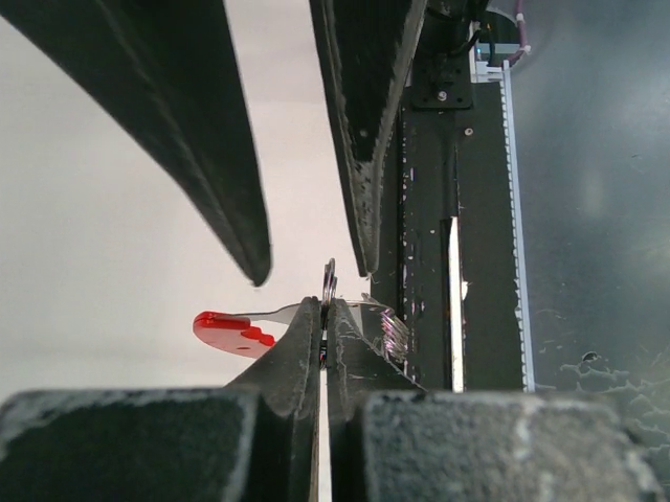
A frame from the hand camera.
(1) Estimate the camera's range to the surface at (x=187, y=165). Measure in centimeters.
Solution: It's roughly 8.9 cm from the lens.
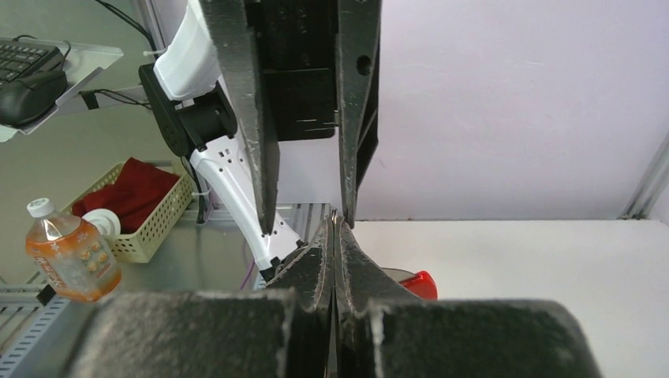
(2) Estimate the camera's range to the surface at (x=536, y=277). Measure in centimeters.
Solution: It's roughly 63.2 cm from the lens.
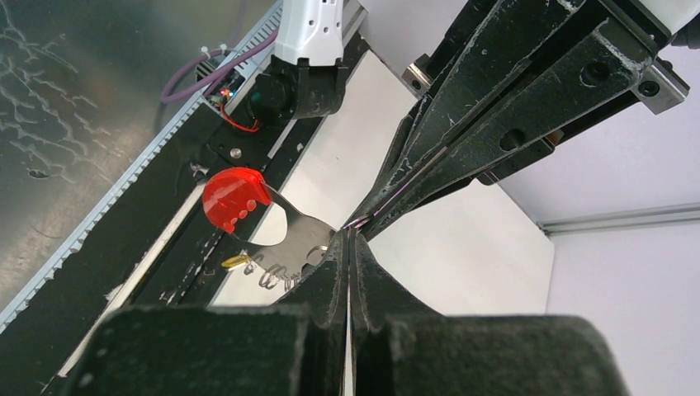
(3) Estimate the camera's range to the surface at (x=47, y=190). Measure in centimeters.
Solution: It's roughly 35.2 cm from the lens.
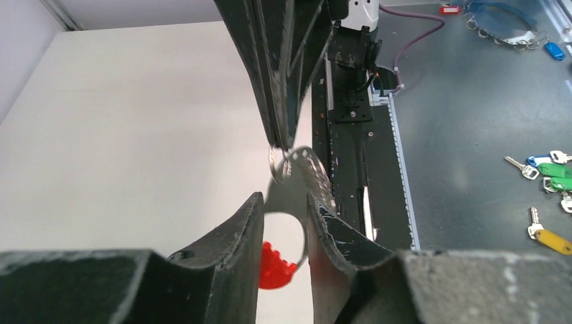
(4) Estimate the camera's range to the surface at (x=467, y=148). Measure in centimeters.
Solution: It's roughly 51.5 cm from the lens.
